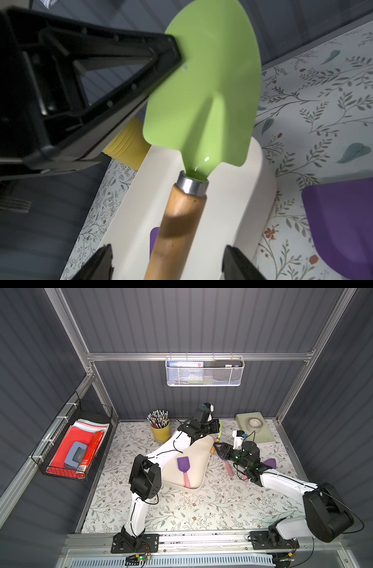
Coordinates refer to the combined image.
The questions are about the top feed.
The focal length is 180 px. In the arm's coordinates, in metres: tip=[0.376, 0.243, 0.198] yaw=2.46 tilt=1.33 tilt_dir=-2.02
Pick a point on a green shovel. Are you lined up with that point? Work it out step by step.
Green shovel: pixel (204, 91)
Spot straight below the gripper: (173, 257)
Offset right in the image ≈ 0.051 m
Offset up in the image ≈ 0.059 m
Image right, in the arm's axes = (cos(yaw), sin(yaw)) = (cos(2.46), sin(2.46)) = (-0.777, 0.630)
Image up, in the arm's axes = (-sin(yaw), cos(yaw)) = (-0.630, -0.777)
Move = offset right × image right + offset up × image up = 0.051 × (-0.777, 0.630) + 0.059 × (-0.630, -0.777) = (-0.077, -0.014) m
New position = tip + move = (0.376, 0.243) + (-0.077, -0.014) = (0.299, 0.229) m
Length of the move = √((-0.077)² + (-0.014)²) = 0.078 m
Lined up (within 0.02 m)? 0.078 ≥ 0.02, so no
